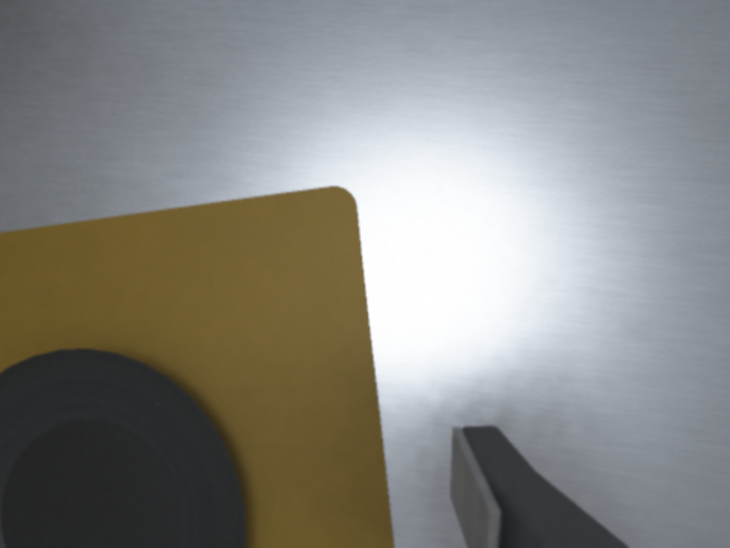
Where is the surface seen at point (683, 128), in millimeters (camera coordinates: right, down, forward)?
(188, -86, 367)

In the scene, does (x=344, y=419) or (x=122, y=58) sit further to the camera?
(x=122, y=58)

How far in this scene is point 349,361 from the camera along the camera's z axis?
0.39m

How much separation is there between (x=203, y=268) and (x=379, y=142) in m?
0.14

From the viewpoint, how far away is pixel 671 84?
14.55 inches

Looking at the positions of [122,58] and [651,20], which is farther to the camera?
[122,58]

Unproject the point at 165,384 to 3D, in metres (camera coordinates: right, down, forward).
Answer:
(-0.127, 0.070, 0.384)

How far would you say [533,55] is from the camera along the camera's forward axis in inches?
15.02

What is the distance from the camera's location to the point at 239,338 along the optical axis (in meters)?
0.40

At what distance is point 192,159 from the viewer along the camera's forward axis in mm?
409

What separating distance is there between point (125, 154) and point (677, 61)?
0.36 metres

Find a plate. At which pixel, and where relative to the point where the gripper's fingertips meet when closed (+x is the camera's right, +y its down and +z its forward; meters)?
(101,458), offset (-0.149, 0.087, 0.288)

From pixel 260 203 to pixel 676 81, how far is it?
26.4 cm

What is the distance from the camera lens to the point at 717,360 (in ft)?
1.18

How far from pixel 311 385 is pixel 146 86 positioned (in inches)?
9.16

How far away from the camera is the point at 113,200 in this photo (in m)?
0.41

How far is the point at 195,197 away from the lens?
16.02 inches
